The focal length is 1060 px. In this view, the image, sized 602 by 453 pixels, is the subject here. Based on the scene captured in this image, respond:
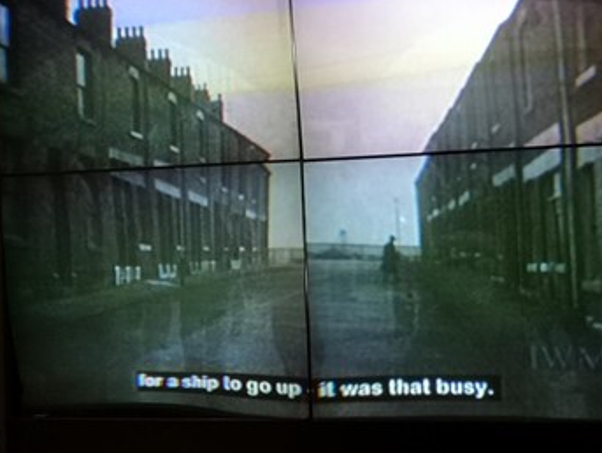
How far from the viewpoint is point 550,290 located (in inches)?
174

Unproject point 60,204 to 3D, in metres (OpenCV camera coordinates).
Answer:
(-1.11, -0.10, 4.98)

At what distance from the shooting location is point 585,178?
4.28 meters

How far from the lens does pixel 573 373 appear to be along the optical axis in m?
4.37

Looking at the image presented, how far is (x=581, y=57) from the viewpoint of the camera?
4221mm

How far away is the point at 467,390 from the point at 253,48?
68.5 inches

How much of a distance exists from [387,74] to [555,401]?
5.06ft

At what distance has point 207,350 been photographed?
4.84 meters

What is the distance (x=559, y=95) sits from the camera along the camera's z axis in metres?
4.27

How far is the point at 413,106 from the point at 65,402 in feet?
6.94

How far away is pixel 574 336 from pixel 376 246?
92 centimetres

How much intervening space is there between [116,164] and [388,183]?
4.16 ft

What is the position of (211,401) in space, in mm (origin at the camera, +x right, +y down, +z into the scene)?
(-398, 780, 4835)

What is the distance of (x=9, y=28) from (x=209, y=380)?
1.86 m

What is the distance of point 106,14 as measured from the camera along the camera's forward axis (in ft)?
15.8

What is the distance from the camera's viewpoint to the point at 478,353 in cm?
450

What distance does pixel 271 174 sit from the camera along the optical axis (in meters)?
4.66

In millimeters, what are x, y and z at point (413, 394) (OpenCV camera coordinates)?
(485, 721, 4585)
